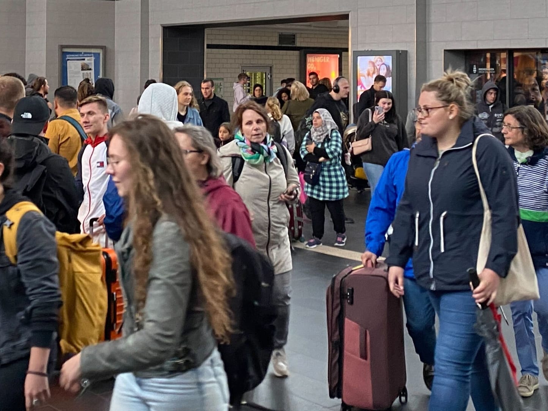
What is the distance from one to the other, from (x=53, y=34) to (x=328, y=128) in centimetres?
1232

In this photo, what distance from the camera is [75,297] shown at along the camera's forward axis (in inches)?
159

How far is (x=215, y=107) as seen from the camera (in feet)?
49.9

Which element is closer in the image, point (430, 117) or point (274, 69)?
point (430, 117)

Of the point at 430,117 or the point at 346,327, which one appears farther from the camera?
the point at 346,327

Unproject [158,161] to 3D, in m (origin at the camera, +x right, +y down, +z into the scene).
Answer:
(-0.35, -0.13, 2.89)

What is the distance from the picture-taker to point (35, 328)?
3.48m

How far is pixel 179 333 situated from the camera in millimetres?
2800

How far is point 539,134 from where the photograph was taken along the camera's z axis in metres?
5.82

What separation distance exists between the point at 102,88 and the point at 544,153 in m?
6.77

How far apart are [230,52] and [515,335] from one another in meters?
20.2

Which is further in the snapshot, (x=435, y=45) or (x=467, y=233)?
(x=435, y=45)

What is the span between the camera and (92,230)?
21.0 ft

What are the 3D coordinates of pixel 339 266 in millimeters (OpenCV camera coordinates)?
(693, 640, 10051)

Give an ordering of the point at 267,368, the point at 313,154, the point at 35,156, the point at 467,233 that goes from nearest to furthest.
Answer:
the point at 267,368, the point at 467,233, the point at 35,156, the point at 313,154

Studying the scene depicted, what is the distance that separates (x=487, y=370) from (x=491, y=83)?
1050 centimetres

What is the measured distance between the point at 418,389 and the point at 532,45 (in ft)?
33.3

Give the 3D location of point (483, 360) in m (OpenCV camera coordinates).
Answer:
(0.97, 0.72, 4.42)

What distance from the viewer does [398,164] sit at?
539 centimetres

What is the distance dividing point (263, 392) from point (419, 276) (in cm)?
182

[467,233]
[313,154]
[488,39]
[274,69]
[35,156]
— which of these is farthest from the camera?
[274,69]

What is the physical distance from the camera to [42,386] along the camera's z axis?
11.2 ft

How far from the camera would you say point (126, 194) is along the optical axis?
291cm
